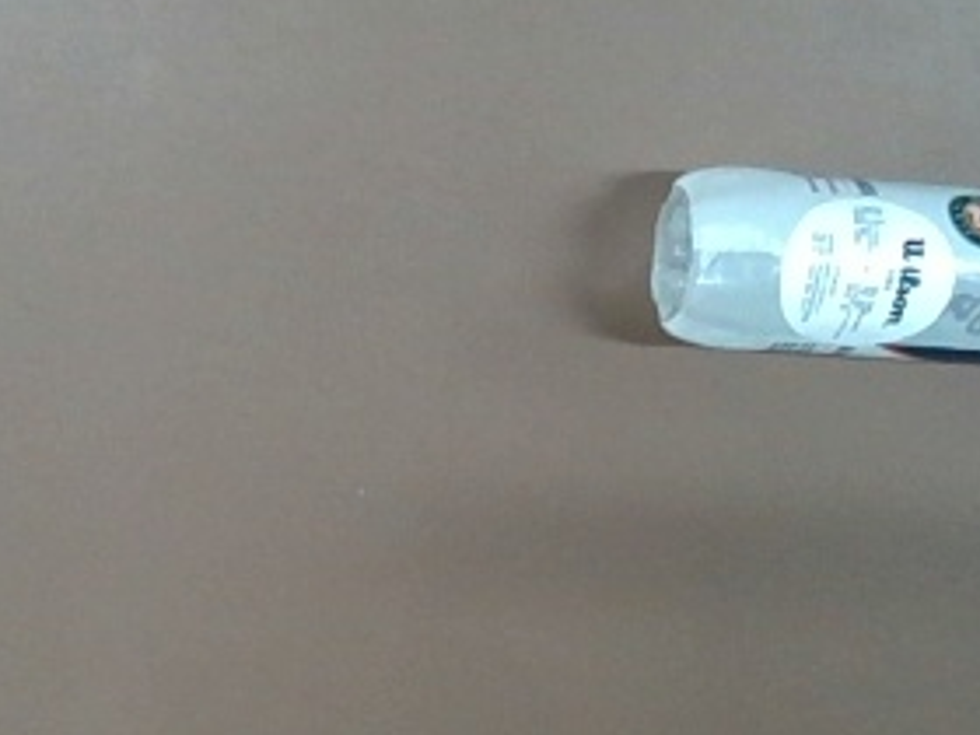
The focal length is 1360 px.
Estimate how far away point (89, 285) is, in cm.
60.4
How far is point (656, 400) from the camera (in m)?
0.615
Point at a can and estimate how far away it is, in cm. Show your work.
Pixel: (817, 264)
Edges: (934, 358), (945, 187)
Size in the image = √((945 - 934)² + (358 - 187)²) = 171 px
Physical size ≈ 6.9 cm
Distance = focal length × physical size / size in the image = 1360 × 6.9 / 171 = 54.9 cm
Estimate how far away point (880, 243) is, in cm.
53.1
